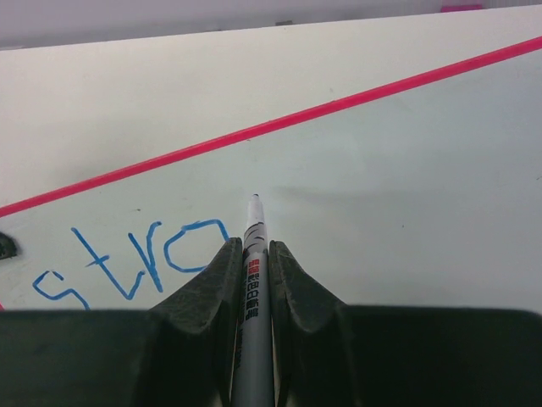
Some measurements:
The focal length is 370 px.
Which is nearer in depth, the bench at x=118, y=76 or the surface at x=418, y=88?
the surface at x=418, y=88

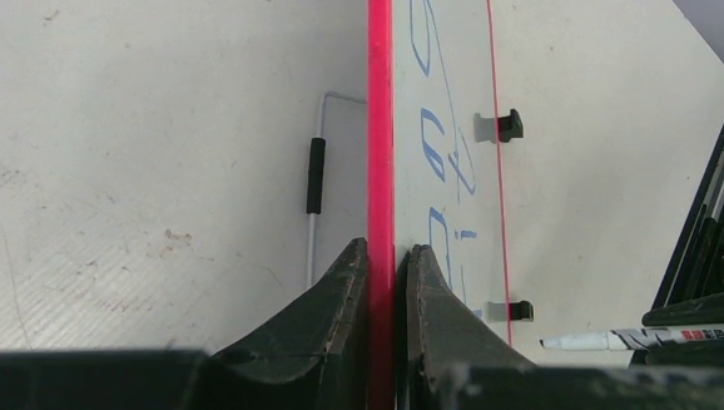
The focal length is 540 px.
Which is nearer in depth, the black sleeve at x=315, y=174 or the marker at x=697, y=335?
the marker

